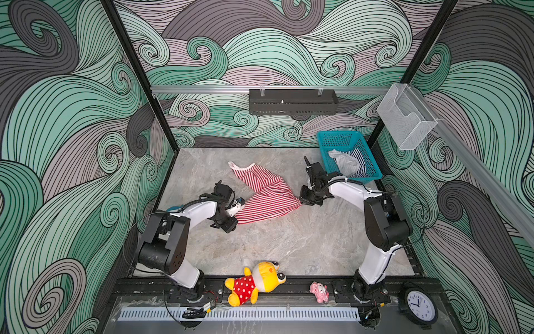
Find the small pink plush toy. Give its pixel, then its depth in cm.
(321, 292), 71.6 cm
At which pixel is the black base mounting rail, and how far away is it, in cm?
(131, 292), 75.4 cm
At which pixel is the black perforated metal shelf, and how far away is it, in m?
(320, 101), 0.970 m
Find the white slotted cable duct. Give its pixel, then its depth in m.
(124, 313), 0.710 m
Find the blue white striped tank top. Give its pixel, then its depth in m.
(361, 172), 1.046 m
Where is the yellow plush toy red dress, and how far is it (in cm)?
(265, 277), 71.5 cm
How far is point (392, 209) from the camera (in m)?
0.54
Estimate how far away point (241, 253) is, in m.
0.84
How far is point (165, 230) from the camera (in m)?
0.51
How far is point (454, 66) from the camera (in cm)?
71.3
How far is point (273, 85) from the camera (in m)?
0.97
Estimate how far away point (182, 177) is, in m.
1.10
